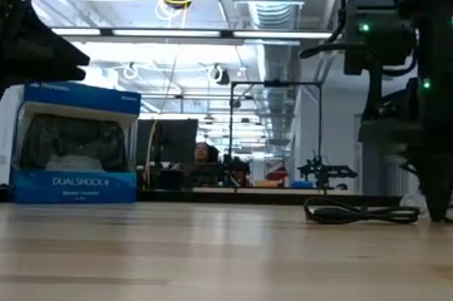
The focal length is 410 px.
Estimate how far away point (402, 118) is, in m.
0.35
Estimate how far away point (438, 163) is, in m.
0.39
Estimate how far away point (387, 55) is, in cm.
40.3
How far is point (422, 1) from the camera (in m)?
0.40
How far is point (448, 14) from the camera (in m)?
0.39
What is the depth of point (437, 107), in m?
0.39
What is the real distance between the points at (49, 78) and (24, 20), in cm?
6.6
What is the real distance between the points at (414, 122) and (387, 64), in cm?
8.7
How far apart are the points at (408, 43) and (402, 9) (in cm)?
4.3
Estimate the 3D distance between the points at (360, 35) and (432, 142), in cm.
12.2
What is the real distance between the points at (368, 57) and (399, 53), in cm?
3.0
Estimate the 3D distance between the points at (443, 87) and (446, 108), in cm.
2.0
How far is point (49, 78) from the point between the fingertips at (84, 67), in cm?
3.8
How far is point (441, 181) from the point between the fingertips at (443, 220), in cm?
4.9
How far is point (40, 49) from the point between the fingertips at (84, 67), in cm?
5.3
